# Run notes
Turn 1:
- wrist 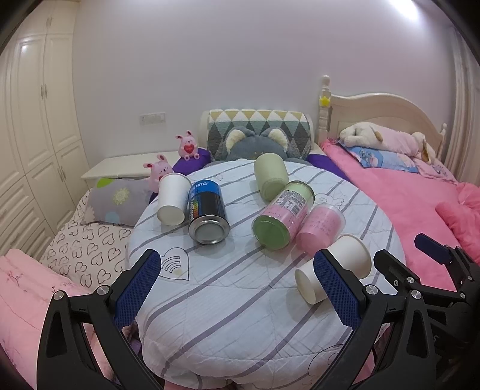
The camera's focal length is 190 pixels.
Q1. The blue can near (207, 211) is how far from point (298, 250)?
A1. 15.6 cm

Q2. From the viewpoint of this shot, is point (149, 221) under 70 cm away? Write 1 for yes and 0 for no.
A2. 1

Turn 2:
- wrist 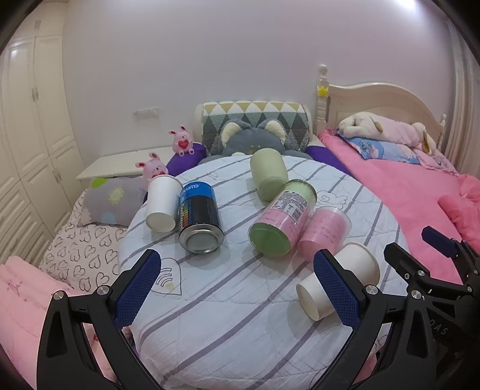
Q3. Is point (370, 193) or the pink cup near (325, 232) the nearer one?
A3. The pink cup near (325, 232)

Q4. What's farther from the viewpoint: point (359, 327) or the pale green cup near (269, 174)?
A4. The pale green cup near (269, 174)

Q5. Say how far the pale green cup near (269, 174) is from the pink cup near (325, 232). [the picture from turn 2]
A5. 16.2 cm

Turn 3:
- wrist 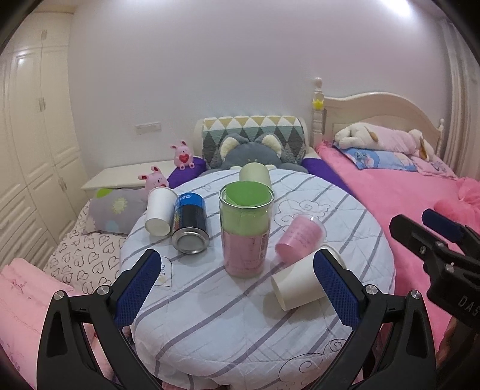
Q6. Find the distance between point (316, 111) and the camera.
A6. 111.5 cm

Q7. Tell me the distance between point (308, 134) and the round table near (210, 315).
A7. 133.8 cm

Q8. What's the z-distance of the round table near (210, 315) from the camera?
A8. 20.6 cm

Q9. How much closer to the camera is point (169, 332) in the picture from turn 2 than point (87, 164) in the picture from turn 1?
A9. 131.5 cm

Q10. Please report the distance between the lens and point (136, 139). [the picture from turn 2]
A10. 131.1 cm

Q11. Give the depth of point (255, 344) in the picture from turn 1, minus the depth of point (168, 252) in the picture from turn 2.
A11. -10.8 cm

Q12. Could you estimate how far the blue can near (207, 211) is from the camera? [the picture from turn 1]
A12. 27.3 cm

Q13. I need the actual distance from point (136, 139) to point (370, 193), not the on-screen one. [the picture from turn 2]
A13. 155.7 cm

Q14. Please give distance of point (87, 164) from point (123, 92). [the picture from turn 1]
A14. 90.5 cm

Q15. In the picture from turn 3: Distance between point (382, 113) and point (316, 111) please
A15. 62.2 cm

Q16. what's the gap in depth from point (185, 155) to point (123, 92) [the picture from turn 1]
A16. 14.9 cm

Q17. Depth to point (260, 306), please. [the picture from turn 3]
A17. 21.7 cm

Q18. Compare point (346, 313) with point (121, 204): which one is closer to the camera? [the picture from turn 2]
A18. Point (346, 313)

